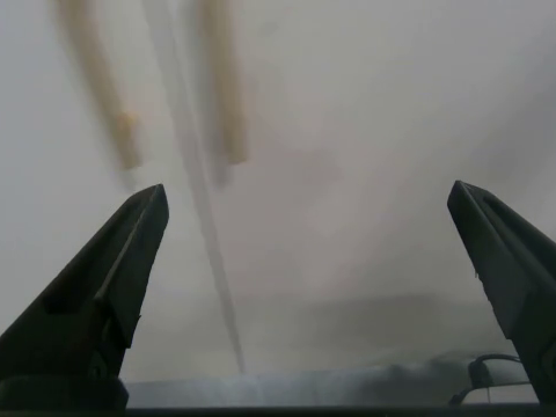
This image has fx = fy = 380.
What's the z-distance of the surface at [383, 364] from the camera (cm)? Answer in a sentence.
From the lens, the surface at [383, 364] is about 62.7 centimetres away.

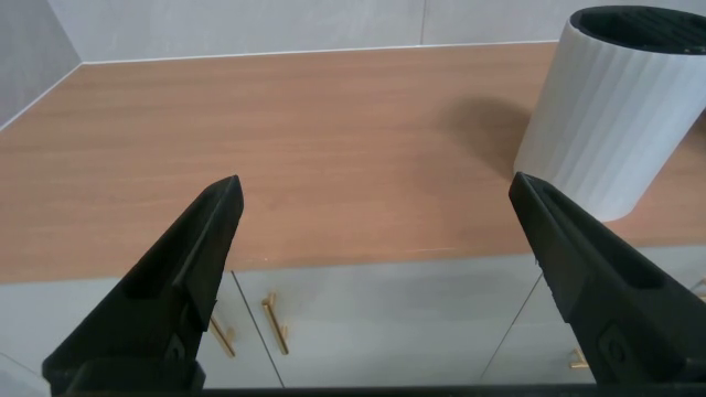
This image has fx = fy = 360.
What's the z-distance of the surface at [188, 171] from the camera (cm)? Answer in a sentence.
From the lens, the surface at [188, 171] is about 50.5 centimetres away.

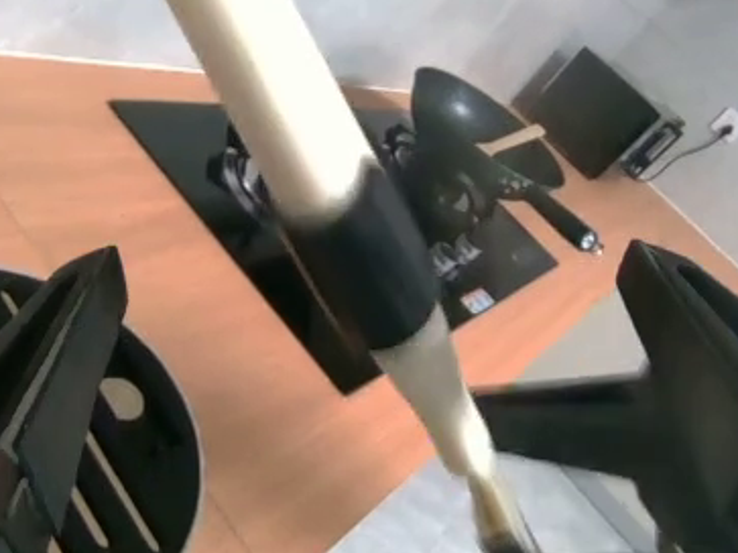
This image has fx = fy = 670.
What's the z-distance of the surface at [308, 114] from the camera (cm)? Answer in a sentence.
From the lens, the surface at [308, 114] is about 9.2 centimetres away.

